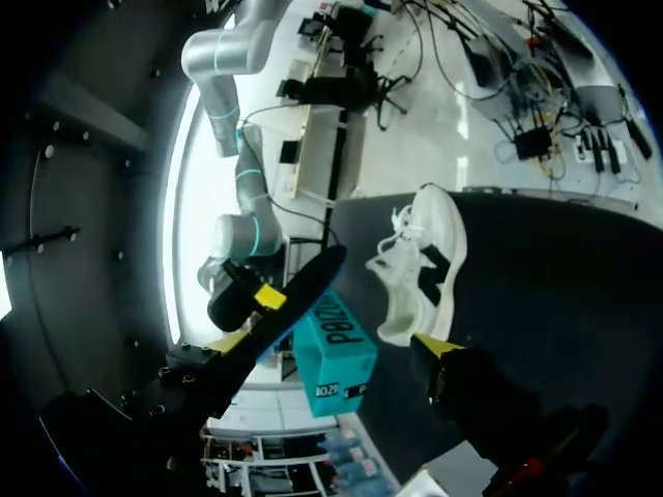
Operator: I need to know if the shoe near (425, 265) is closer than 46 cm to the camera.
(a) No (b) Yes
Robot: (b)
